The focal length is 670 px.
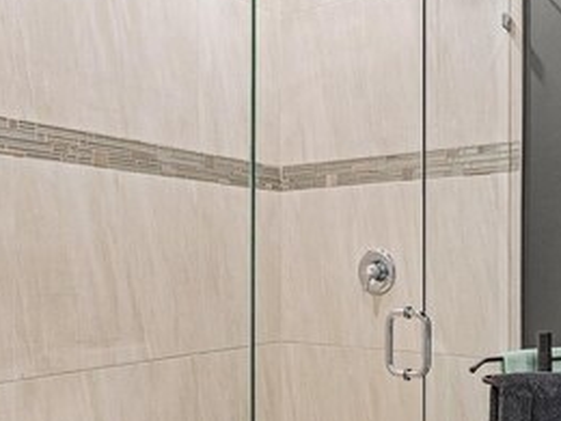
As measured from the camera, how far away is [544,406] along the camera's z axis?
157cm

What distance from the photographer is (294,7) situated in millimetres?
1435

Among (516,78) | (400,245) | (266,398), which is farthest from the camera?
(516,78)

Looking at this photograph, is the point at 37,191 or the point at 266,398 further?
the point at 37,191

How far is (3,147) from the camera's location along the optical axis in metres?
1.74

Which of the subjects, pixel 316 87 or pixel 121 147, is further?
pixel 121 147

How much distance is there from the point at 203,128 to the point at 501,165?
0.90m

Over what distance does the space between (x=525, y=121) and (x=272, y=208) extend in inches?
45.2

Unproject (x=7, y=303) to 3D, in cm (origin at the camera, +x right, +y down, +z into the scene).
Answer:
(-62, 23, 170)

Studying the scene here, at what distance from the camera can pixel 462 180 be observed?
188 centimetres

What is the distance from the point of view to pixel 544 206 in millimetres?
2047

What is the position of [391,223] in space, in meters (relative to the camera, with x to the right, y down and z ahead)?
(0.28, 0.03, 1.63)

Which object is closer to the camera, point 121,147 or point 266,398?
point 266,398

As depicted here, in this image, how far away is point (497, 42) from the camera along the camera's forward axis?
2056 millimetres

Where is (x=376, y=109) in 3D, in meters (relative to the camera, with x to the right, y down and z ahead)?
(0.24, -0.24, 1.63)

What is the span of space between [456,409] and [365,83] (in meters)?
0.91

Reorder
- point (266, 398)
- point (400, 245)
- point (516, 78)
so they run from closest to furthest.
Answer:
point (266, 398) → point (400, 245) → point (516, 78)

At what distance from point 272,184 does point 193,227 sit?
0.64m

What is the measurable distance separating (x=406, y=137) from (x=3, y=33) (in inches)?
38.0

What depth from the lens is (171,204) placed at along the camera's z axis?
6.45 feet

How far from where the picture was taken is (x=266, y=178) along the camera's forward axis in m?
1.35

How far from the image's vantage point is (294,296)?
1361 millimetres

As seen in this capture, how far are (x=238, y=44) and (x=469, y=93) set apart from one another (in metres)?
0.66
